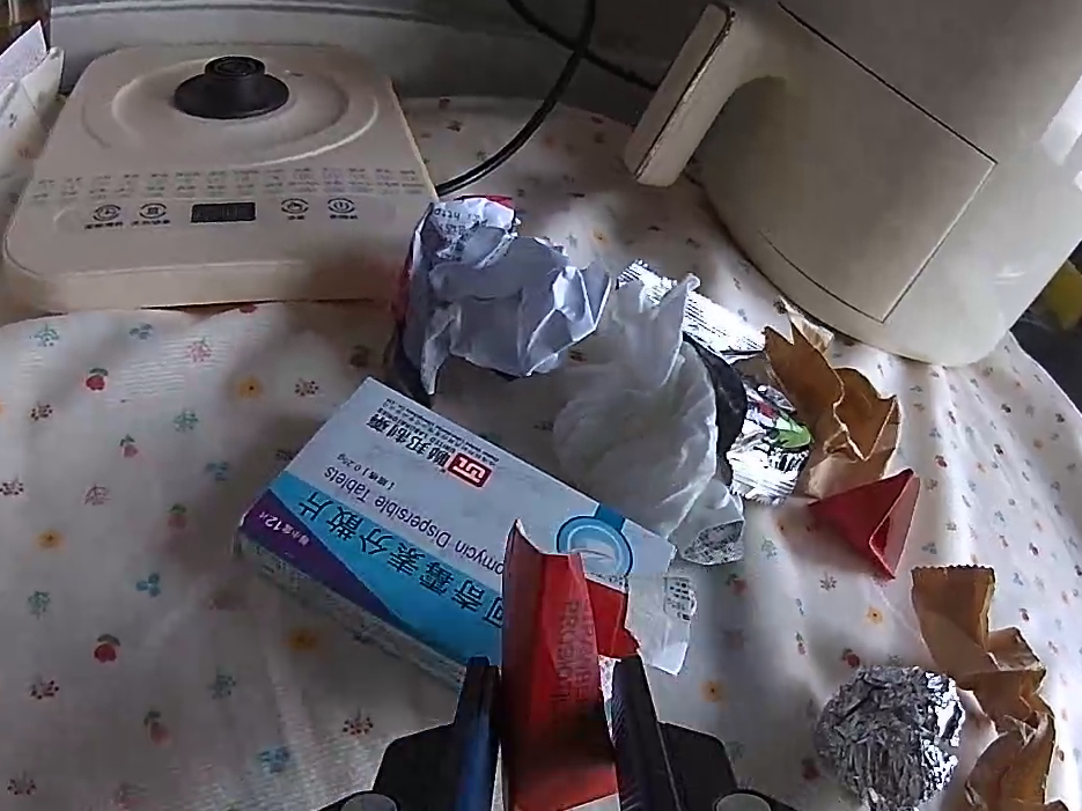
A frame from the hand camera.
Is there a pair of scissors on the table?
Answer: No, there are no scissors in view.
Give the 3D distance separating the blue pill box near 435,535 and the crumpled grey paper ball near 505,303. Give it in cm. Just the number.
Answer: 7.3
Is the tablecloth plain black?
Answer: No, the tablecloth is white with a pattern of small colourful flowers and fruit.
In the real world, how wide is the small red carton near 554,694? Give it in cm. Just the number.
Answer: 1.6
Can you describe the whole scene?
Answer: A gripper holds a red wrapper or piece of packaging over a table covered with a white cloth patterned with small flowers and fruit. On the cloth are a medicine box, a crumpled white tissue, a ball of foil, and pieces of crumpled paper and wrappers. Behind them are a cream appliance base with a black connector on top and a large cream-coloured jug with a handle.
